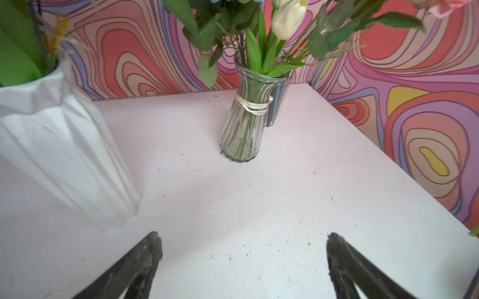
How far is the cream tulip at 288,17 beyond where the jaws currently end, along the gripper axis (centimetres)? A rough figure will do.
16
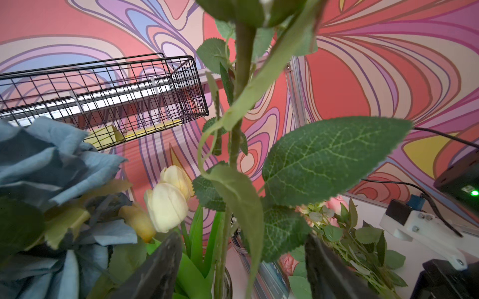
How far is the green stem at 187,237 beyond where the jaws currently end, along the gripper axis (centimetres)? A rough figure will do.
6
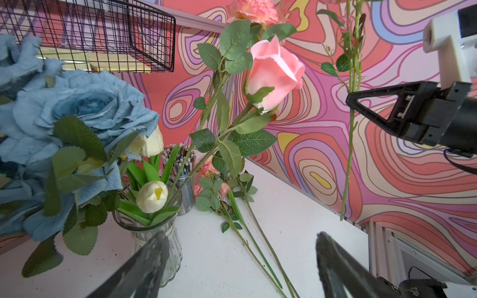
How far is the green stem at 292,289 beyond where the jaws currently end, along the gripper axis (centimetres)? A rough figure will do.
15
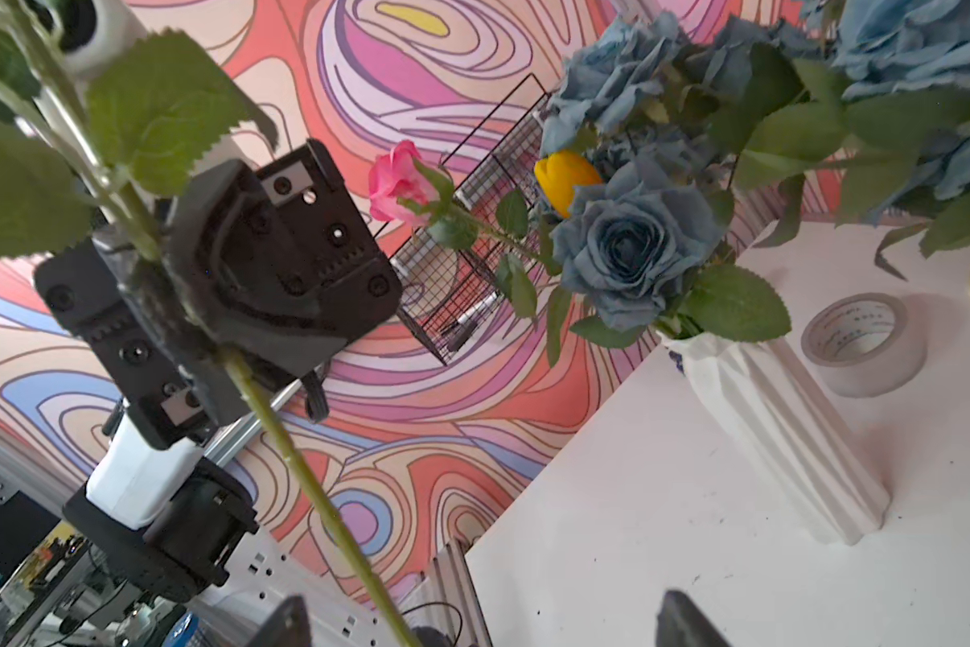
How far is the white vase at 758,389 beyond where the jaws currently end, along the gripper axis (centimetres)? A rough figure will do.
29
